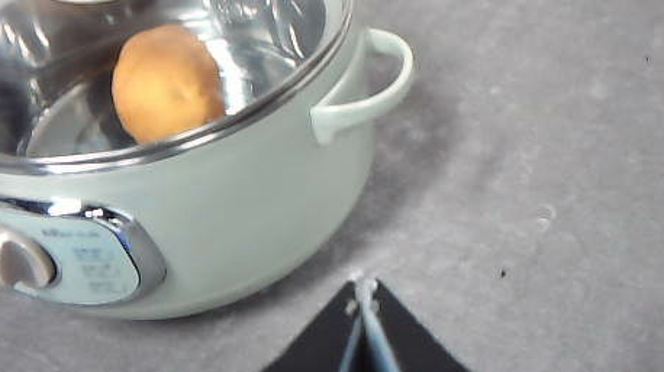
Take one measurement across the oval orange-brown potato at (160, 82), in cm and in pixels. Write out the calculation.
Actual size ≈ 6.0 cm
Endpoints: (113, 98), (215, 64)
Size in pixels = √((215 − 113)² + (98 − 64)²) = 108 px
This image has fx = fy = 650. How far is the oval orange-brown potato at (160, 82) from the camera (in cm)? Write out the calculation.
Distance = focal length × actual size / size in pixels = 650 × 6.0 / 108 = 36.1 cm
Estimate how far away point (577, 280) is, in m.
0.374
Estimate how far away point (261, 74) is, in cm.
44.6
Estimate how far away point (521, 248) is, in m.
0.393
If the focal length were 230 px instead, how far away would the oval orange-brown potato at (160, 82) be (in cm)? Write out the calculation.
Distance = focal length × actual size / size in pixels = 230 × 6.0 / 108 = 12.8 cm
